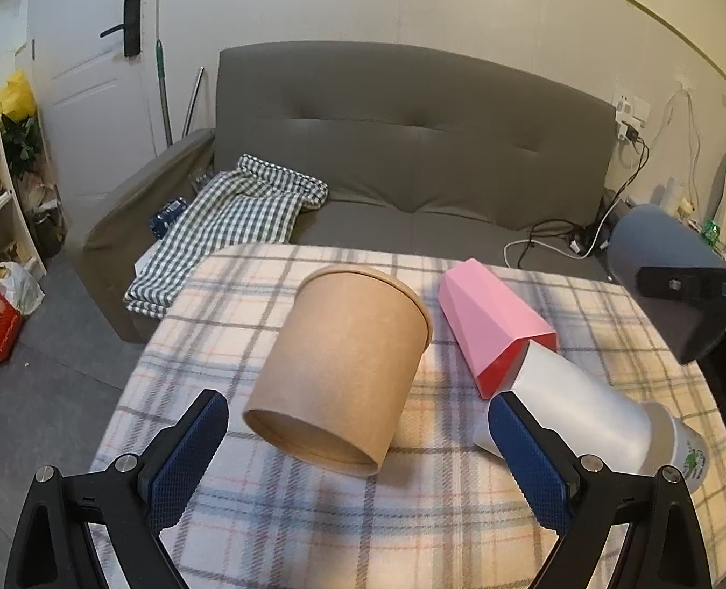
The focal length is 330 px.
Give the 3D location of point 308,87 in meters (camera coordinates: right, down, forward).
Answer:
(-0.138, -0.540, 0.731)

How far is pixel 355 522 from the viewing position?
0.148 meters

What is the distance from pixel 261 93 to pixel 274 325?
30.73 inches

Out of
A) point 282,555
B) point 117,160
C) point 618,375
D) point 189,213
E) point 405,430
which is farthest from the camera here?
point 117,160

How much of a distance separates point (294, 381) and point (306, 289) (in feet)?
0.204

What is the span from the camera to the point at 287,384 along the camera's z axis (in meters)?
0.135

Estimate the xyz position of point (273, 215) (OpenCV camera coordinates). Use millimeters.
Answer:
(-191, -169, 675)

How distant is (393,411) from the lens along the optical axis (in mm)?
150

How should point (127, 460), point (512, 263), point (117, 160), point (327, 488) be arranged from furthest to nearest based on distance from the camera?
point (117, 160) > point (512, 263) > point (327, 488) > point (127, 460)

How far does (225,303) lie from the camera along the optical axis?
0.266 m

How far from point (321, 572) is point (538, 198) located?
0.943 metres

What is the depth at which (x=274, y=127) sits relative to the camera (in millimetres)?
791

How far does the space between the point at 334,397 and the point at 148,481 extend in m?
0.085

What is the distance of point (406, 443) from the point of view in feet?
0.615

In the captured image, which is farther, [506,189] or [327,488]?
[506,189]

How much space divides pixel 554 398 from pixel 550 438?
8.2 cm

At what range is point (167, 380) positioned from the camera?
20.1 centimetres

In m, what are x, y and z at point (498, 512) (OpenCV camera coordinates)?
(0.081, 0.128, 0.152)

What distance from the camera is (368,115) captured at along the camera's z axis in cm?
75.6

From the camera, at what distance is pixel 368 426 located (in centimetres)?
13.2

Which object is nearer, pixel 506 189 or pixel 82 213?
pixel 506 189

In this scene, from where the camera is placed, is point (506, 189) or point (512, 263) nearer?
point (512, 263)

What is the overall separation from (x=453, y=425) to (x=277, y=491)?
117 mm
